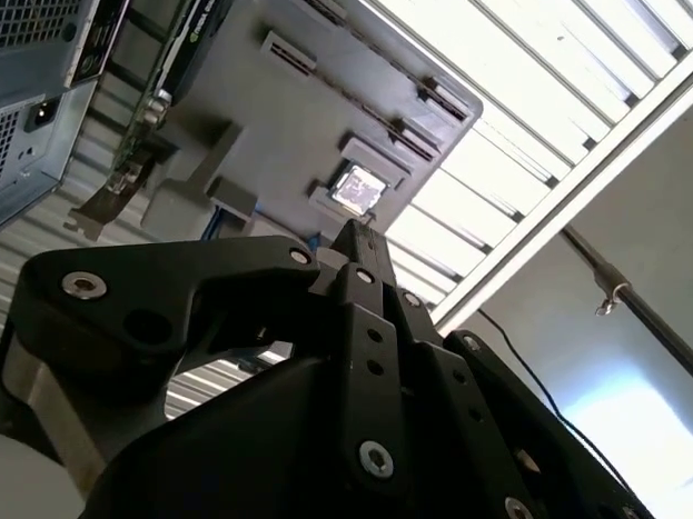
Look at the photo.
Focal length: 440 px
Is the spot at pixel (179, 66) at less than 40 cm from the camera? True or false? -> True
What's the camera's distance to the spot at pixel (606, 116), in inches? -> About 13.4 in
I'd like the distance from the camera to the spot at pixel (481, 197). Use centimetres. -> About 37.4 cm
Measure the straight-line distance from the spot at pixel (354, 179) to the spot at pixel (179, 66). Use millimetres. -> About 147 mm
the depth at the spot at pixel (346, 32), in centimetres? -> About 29.6 cm
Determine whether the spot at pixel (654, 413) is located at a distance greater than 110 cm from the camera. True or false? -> True
